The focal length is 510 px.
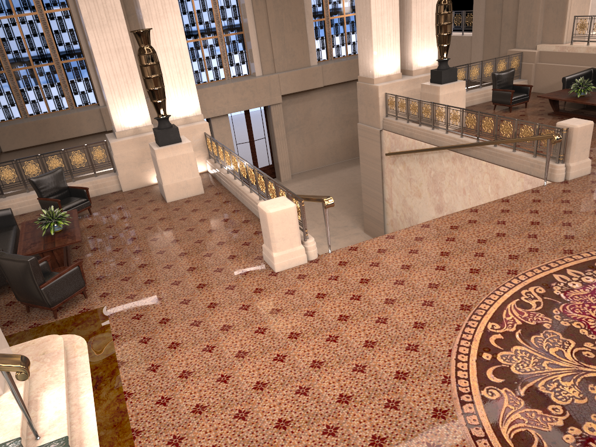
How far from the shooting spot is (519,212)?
283 inches

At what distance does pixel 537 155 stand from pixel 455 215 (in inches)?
116

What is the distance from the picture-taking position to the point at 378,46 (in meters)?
11.9

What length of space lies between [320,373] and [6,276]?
3883mm

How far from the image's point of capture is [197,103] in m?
10.7

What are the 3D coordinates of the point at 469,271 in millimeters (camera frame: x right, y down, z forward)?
(1962, 553, 5875)

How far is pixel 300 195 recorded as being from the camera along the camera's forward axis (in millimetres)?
7271

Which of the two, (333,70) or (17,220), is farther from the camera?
(333,70)

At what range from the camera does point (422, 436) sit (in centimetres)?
373

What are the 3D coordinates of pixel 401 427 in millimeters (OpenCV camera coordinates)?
(807, 1577, 3838)

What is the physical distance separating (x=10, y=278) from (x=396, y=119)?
8.61 meters

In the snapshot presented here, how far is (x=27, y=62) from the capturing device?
51.4 feet

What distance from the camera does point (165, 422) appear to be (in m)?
4.20

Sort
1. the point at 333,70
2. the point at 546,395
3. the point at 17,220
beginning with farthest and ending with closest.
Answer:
the point at 333,70 > the point at 17,220 > the point at 546,395

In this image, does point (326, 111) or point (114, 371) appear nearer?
point (114, 371)

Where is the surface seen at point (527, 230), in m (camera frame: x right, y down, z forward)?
(2.96, 0.09, 6.65)

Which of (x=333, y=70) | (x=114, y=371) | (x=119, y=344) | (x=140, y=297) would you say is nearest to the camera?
(x=114, y=371)

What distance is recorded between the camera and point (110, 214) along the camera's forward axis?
9210mm

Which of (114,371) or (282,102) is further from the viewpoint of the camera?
(282,102)

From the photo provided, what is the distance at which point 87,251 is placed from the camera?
781cm

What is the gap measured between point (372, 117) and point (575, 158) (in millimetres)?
5353

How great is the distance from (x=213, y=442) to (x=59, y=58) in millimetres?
15164

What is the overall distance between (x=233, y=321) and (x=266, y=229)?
135 cm
